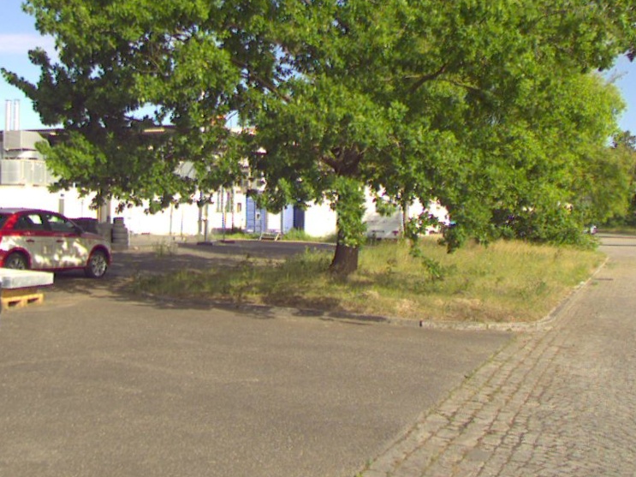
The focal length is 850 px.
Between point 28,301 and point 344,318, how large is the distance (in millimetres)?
4942

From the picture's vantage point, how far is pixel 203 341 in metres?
9.57

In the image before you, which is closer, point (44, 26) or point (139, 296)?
point (44, 26)

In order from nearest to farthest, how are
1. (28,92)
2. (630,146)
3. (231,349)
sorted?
1. (231,349)
2. (28,92)
3. (630,146)

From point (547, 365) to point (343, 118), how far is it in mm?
3754

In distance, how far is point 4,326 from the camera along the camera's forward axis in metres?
10.2

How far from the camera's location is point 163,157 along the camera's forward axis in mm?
13860

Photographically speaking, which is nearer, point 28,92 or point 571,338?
point 571,338

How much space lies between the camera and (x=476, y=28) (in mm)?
11057

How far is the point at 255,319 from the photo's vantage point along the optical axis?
11.9m

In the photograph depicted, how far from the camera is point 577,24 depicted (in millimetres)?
13244

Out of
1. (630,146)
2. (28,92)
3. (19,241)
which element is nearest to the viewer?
(28,92)

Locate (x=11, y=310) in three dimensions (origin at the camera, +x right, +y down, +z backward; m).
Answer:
(-4.46, 1.03, -11.91)

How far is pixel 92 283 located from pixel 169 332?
6.79 metres

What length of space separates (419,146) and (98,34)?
4.82 m

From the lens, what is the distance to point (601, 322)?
1414cm

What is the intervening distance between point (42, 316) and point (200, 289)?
12.0 ft

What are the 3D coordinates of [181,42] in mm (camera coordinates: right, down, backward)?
(-2137, -2974, -13148)

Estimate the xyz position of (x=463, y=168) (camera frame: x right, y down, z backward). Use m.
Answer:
(1.79, -0.85, -11.10)

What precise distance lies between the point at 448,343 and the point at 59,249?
9191 mm

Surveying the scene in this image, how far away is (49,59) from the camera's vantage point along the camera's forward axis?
547 inches

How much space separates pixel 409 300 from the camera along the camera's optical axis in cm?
1361

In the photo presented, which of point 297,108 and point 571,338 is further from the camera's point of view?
point 571,338
